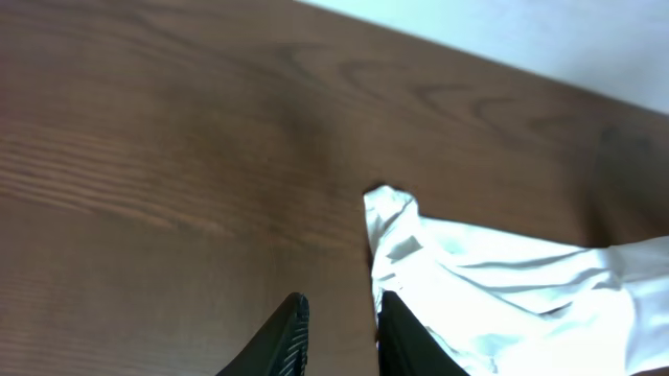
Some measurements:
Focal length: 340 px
> What's the 3D distance point (x=101, y=141) to point (x=471, y=294)?
445mm.
> Is distance camera to point (x=628, y=186) smaller than 300mm? Reply YES or NO.
NO.
> Report the depth value at point (x=471, y=294).
400mm.
> What is the Euclidean distance between point (x=285, y=119) and point (x=628, y=186)?
539mm.
> Point (x=101, y=141) is how far from the camera?
354mm.
